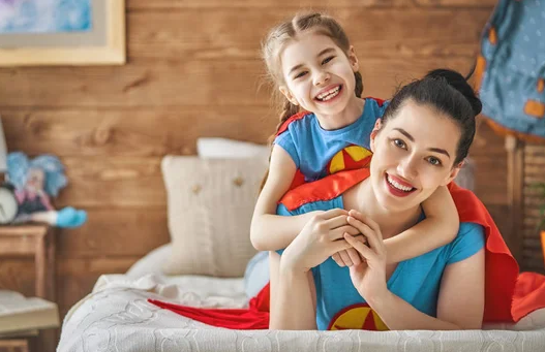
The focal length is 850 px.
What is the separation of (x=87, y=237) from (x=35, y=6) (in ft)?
3.09

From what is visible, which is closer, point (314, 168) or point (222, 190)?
point (314, 168)

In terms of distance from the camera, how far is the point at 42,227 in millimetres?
3109

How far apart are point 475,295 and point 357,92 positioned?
0.55 m

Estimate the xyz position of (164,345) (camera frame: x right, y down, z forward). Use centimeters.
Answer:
(-18, 28, 141)

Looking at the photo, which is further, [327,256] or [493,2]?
[493,2]

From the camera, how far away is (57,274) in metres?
3.45

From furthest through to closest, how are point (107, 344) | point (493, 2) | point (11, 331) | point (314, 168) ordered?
point (493, 2)
point (11, 331)
point (314, 168)
point (107, 344)

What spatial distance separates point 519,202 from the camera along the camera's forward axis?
335 centimetres

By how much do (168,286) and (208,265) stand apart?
0.82 m

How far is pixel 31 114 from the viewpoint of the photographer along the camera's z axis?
133 inches

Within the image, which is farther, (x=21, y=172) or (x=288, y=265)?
(x=21, y=172)

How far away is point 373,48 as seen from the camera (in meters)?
3.35

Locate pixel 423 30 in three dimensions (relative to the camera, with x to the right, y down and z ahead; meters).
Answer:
(0.60, -0.58, 3.35)

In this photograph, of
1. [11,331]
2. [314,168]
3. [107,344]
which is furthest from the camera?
[11,331]

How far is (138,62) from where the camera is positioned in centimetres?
337

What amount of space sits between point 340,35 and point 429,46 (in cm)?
171

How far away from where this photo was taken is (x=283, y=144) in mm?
1692

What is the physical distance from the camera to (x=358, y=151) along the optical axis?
5.47 ft

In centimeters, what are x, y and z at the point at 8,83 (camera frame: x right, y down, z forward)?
(-105, -37, 339)

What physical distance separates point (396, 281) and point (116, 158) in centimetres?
202

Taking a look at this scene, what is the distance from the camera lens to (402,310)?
154 cm

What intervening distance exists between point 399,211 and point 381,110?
0.28m
